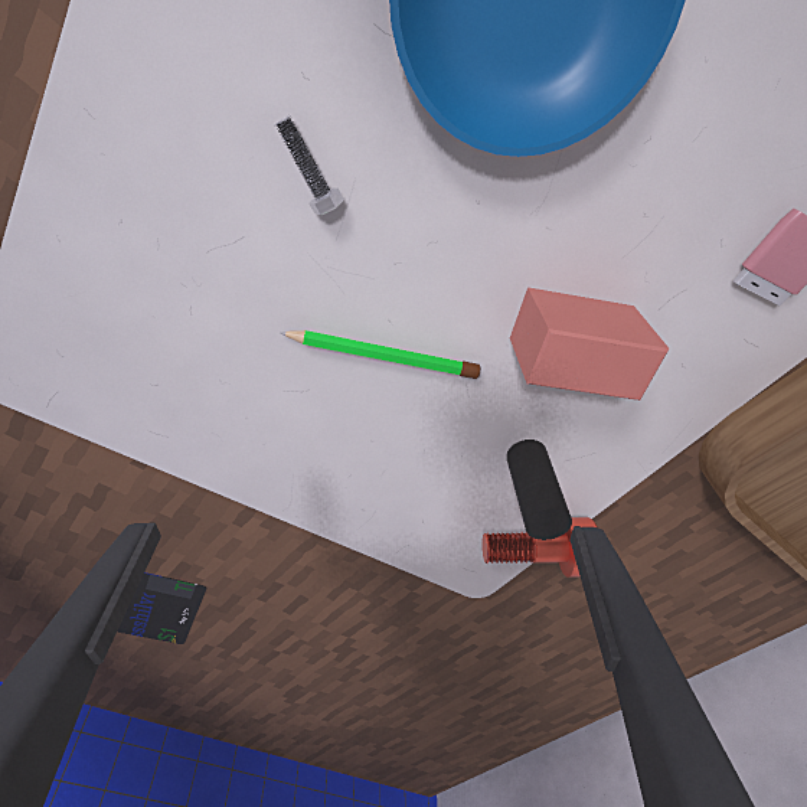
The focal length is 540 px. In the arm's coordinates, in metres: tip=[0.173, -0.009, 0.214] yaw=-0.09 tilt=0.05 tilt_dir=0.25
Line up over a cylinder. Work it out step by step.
Cylinder: pixel (538, 490)
Going straight down, the gripper lands at: (372, 285)
Error right in the picture: about 0.085 m
Error up in the picture: about -0.102 m
Picture right, in the arm's axes = (cos(yaw), sin(yaw)) = (cos(-0.09), sin(-0.09)) = (0.996, -0.090)
Picture up, in the arm's axes = (-sin(yaw), cos(yaw)) = (0.090, 0.996)
Move = error right * picture right + error up * picture up = 0.085 * (0.996, -0.090) + (-0.102) * (0.090, 0.996) = (0.075, -0.109) m
Target = tip + move = (0.173, -0.009) + (0.075, -0.109) = (0.248, -0.118) m
Distance to move = sqrt(0.075^2 + (-0.109)^2) = 0.132 m
Lined up before the move (within 0.02 m)? 0.132 >= 0.02, so no
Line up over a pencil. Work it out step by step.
Pencil: pixel (385, 353)
Going straight down, the gripper lands at: (372, 285)
Error right in the picture: about 0.005 m
Error up in the picture: about -0.035 m
Picture right, in the arm's axes = (cos(yaw), sin(yaw)) = (cos(-0.09), sin(-0.09)) = (0.996, -0.090)
Picture up, in the arm's axes = (-sin(yaw), cos(yaw)) = (0.090, 0.996)
Move = error right * picture right + error up * picture up = 0.005 * (0.996, -0.090) + (-0.035) * (0.090, 0.996) = (0.002, -0.035) m
Target = tip + move = (0.173, -0.009) + (0.002, -0.035) = (0.175, -0.044) m
Distance to move = sqrt(0.002^2 + (-0.035)^2) = 0.035 m
Lined up before the move (within 0.02 m)? 0.035 >= 0.02, so no
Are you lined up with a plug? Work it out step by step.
Plug: pixel (778, 261)
Going straight down, the gripper lands at: (372, 285)
Error right in the picture: about 0.190 m
Error up in the picture: about 0.011 m
Picture right, in the arm's axes = (cos(yaw), sin(yaw)) = (cos(-0.09), sin(-0.09)) = (0.996, -0.090)
Picture up, in the arm's axes = (-sin(yaw), cos(yaw)) = (0.090, 0.996)
Move = error right * picture right + error up * picture up = 0.190 * (0.996, -0.090) + 0.011 * (0.090, 0.996) = (0.190, -0.006) m
Target = tip + move = (0.173, -0.009) + (0.190, -0.006) = (0.363, -0.015) m
Distance to move = sqrt(0.190^2 + (-0.006)^2) = 0.190 m
Lined up (within 0.02 m)? 0.190 >= 0.02, so no
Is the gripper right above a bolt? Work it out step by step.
Bolt: pixel (309, 169)
Going straight down, the gripper lands at: (372, 285)
Error right in the picture: about -0.023 m
Error up in the picture: about 0.055 m
Picture right, in the arm's axes = (cos(yaw), sin(yaw)) = (cos(-0.09), sin(-0.09)) = (0.996, -0.090)
Picture up, in the arm's axes = (-sin(yaw), cos(yaw)) = (0.090, 0.996)
Move = error right * picture right + error up * picture up = -0.023 * (0.996, -0.090) + 0.055 * (0.090, 0.996) = (-0.018, 0.057) m
Target = tip + move = (0.173, -0.009) + (-0.018, 0.057) = (0.155, 0.048) m
Distance to move = sqrt((-0.018)^2 + 0.057^2) = 0.060 m
Lined up (within 0.02 m)? 0.060 >= 0.02, so no
